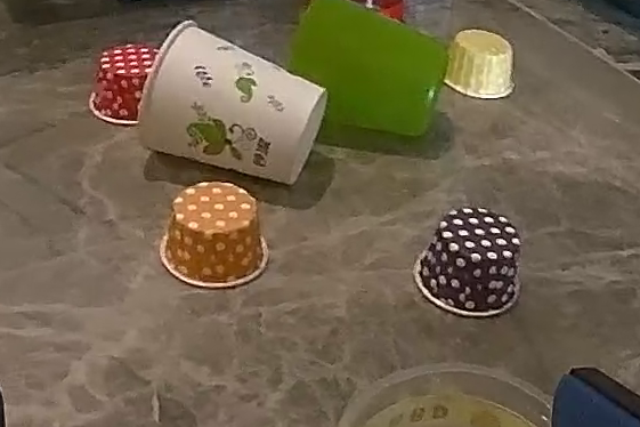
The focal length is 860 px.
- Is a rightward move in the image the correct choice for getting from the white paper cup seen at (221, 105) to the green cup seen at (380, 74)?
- Yes.
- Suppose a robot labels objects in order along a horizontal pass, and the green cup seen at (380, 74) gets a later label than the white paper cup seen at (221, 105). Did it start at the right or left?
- Left.
